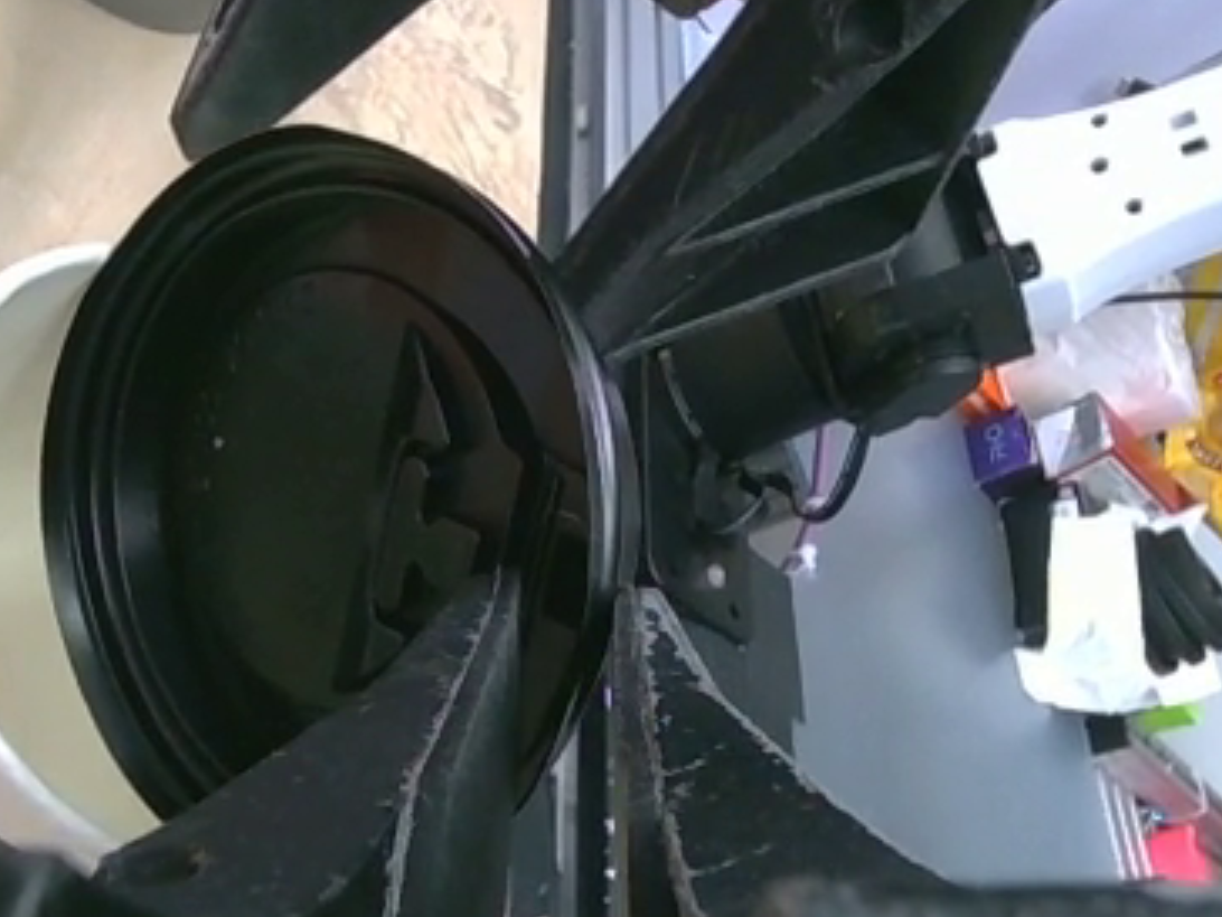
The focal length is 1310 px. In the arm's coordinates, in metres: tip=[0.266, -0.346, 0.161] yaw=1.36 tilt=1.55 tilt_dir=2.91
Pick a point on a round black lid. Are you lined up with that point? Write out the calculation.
Round black lid: pixel (330, 468)
Going straight down, the gripper lands at: (563, 609)
Error right in the picture ≈ -0.014 m
Error up in the picture ≈ 0.025 m
Picture right, in the arm's axes = (cos(yaw), sin(yaw)) = (cos(1.36), sin(1.36)) = (0.209, 0.978)
Picture up, in the arm's axes = (-sin(yaw), cos(yaw)) = (-0.978, 0.209)
Move = error right × picture right + error up × picture up = -0.014 × (0.209, 0.978) + 0.025 × (-0.978, 0.209) = (-0.027, -0.008) m
Goal = tip + move = (0.266, -0.346) + (-0.027, -0.008) = (0.239, -0.354) m
Length of the move = √((-0.027)² + (-0.008)²) = 0.028 m
Lined up (within 0.02 m)? 0.028 ≥ 0.02, so no
